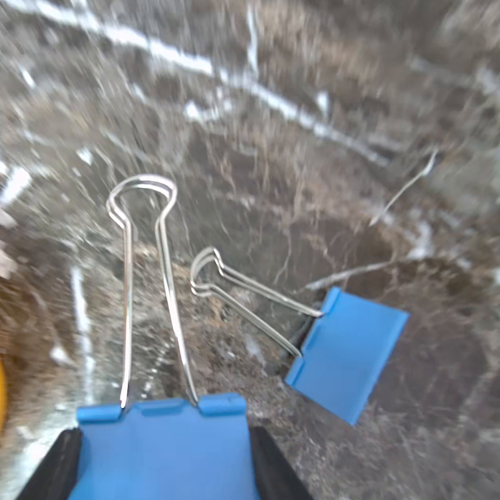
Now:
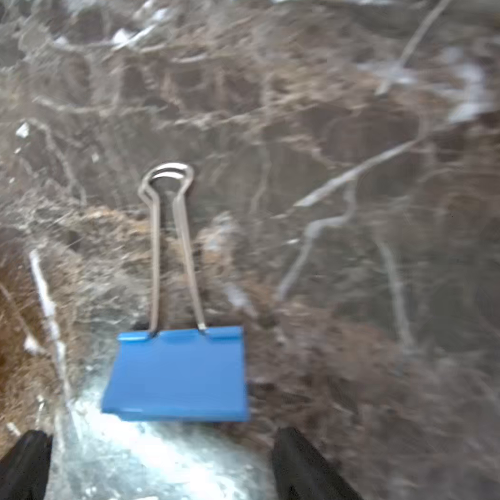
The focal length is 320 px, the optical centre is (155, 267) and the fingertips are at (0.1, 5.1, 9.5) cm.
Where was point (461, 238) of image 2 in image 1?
[404, 336]
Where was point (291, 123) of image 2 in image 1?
[312, 225]
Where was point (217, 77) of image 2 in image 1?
[265, 172]
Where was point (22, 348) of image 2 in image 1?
[48, 357]
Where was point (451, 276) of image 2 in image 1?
[395, 361]
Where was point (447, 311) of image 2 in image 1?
[389, 384]
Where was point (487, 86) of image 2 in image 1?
[432, 240]
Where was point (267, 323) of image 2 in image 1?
[272, 371]
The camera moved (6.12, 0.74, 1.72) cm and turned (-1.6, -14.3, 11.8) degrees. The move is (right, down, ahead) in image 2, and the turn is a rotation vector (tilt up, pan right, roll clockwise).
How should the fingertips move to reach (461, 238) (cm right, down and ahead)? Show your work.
In image 1: (404, 336)
Lens distortion: small
With the camera's turn undone = (404, 336) rotated by (1.6, 14.3, -11.8) degrees = (577, 268)
Disparity in x = 577 - 461 = 116 px
Pixels from centre = 577 - 155 = 422 px
Depth = (focal length * move right - pixels from centre * move ahead) / disparity = (320 * 6.12 - 422 * 1.72) / 116 = (1958.4 - 725.84) / 116 = 1232.56 / 116 = 10.6 cm
Right of the camera = (x - centre x) * depth / focal length = (461 - 155) * 10.6 / 320 = 10.1 cm
Down from the camera = (y - centre y) * depth / focal length = (238 - 267) * 10.6 / 320 = -1.0 cm
From the fingertips = (right, down, depth) - fingertips = (10.1, -1.0, 10.6) - (0.1, 5.1, 9.5) = (10.0, -6.1, 1.1) cm
Between the fingers? no
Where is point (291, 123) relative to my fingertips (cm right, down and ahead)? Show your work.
In image 1: (312, 225)
Lens distortion: small
With the camera's turn undone = (312, 225) rotated by (1.6, 14.3, -11.8) degrees = (412, 162)
Disparity in x = 412 - 291 = 121 px
Pixels from centre = 412 - 155 = 257 px
Depth = (focal length * move right - pixels from centre * move ahead) / disparity = (320 * 6.12 - 257 * 1.72) / 121 = (1958.4 - 442.04) / 121 = 1516.36 / 121 = 12.5 cm
Right of the camera ≈ 5.4 cm
Down from the camera ≈ -5.3 cm
From the fingertips = (right, down, depth) - fingertips = (5.4, -5.3, 12.5) - (0.1, 5.1, 9.5) = (5.3, -10.4, 3.0) cm
Between the fingers? no
